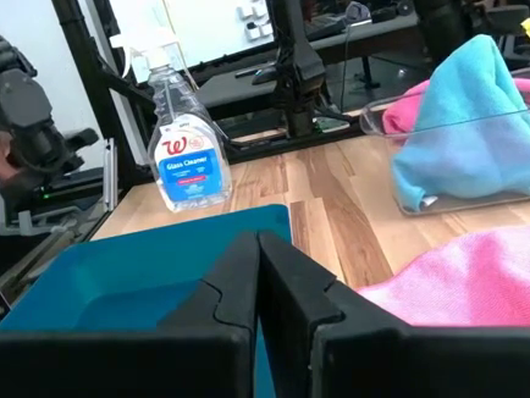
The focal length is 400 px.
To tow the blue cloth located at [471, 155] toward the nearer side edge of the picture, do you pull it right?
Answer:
yes
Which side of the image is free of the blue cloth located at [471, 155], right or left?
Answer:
left
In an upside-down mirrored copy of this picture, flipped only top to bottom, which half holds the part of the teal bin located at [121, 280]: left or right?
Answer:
left
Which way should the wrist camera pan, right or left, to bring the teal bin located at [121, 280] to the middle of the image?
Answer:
left
